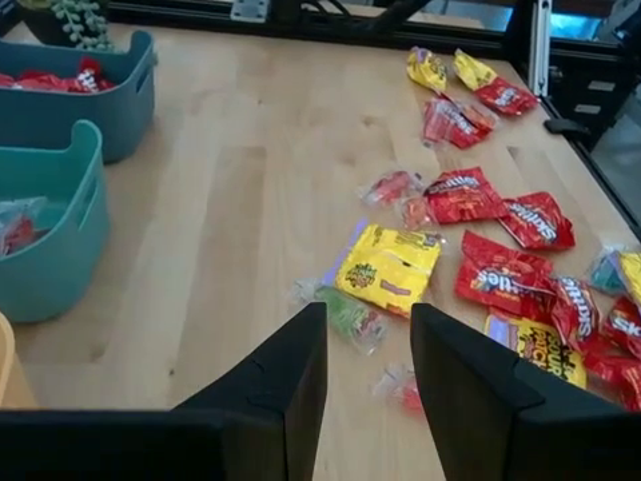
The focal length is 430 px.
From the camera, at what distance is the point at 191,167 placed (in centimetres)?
42.8

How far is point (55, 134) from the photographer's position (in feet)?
1.239

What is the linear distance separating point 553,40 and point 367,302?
63.6cm

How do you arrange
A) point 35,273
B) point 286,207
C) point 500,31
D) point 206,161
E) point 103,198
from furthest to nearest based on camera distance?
point 500,31
point 206,161
point 286,207
point 103,198
point 35,273

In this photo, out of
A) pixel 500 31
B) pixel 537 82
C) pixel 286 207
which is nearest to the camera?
pixel 286 207

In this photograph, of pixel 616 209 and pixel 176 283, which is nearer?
pixel 176 283

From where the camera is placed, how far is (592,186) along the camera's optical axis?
1.538 ft

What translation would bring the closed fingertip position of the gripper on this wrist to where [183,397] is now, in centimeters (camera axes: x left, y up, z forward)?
(10.0, -7.8, 16.3)

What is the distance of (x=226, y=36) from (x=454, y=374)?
2.172 ft

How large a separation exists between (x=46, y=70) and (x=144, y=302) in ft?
1.005

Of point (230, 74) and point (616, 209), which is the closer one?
point (616, 209)

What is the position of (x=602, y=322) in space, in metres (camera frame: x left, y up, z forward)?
(-0.225, -0.065, 0.332)

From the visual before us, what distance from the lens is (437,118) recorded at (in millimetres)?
513

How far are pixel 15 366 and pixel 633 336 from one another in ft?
1.297

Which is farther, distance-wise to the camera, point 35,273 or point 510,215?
point 510,215

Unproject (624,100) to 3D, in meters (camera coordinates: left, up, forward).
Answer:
(-0.536, 0.246, 0.737)

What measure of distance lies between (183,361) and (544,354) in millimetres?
251

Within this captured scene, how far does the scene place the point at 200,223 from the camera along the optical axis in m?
0.377

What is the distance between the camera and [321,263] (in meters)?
0.357

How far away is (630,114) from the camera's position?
243.8cm

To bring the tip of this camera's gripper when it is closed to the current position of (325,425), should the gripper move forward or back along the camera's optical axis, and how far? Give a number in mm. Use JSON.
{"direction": "forward", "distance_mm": 157}

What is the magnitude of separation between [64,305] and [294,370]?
11.15 inches

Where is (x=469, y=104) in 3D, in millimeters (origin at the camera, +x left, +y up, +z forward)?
(-195, 177, 559)

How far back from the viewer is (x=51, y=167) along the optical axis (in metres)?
0.346

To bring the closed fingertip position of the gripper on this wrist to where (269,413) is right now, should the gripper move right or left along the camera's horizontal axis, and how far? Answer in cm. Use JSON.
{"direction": "left", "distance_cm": 2.1}

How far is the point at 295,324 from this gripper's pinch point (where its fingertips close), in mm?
28

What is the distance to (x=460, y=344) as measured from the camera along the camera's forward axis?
0.079m
